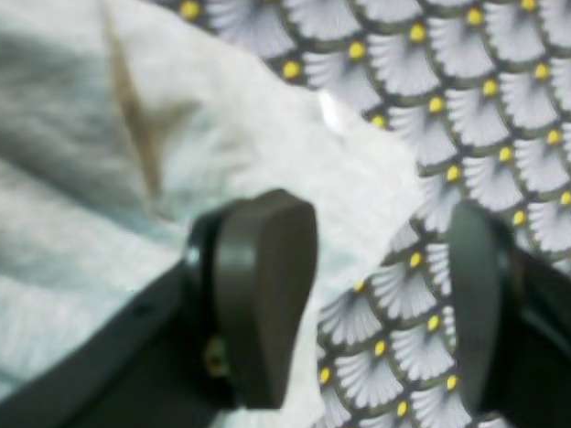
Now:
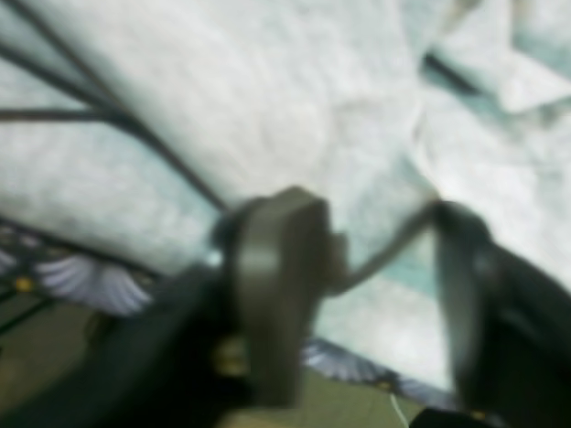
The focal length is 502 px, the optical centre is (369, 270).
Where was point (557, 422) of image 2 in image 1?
on the gripper
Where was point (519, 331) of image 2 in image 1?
on the gripper
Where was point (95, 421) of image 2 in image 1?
on the gripper
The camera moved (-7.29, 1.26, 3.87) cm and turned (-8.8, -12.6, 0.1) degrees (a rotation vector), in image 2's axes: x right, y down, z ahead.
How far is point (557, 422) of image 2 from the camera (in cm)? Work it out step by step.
Match in image 1: it moves with the camera, so can't triangulate
Depth by eye ~ 7.5 cm
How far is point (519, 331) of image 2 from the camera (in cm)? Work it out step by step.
Match in image 1: it moves with the camera, so can't triangulate
Depth by eye ~ 7.9 cm
